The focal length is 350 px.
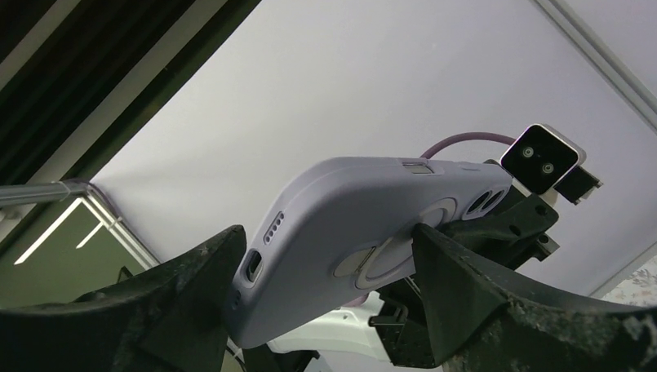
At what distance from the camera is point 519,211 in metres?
0.218

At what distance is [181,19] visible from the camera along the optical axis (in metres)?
2.271

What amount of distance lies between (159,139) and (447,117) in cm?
66.0

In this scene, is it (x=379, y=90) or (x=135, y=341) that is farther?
(x=379, y=90)

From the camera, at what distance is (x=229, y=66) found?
31.59 inches

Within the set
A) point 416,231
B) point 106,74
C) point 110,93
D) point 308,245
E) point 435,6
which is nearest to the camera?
point 308,245

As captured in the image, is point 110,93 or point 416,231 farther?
point 110,93

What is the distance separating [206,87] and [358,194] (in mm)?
802

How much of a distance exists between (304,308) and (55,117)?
2.677 m

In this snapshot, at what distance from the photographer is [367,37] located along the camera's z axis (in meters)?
0.766

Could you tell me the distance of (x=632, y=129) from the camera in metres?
0.726

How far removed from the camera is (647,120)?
28.15 inches

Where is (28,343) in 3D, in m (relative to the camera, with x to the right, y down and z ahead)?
(-0.041, 0.021, 0.047)

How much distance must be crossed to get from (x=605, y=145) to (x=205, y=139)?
873 millimetres

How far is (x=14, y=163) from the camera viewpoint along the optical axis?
2209 millimetres

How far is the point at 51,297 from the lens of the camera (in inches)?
102.07

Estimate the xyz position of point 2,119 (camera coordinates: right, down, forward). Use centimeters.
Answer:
(-177.0, -36.0, 190.3)

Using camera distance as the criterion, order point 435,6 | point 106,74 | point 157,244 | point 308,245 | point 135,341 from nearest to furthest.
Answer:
point 135,341
point 308,245
point 435,6
point 157,244
point 106,74

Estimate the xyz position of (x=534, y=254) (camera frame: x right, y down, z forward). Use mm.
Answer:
(137, 45, 232)

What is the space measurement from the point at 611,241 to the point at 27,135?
110.64 inches

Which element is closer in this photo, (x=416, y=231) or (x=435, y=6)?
(x=416, y=231)

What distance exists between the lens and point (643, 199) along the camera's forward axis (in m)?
0.736

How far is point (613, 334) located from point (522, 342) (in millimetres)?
19
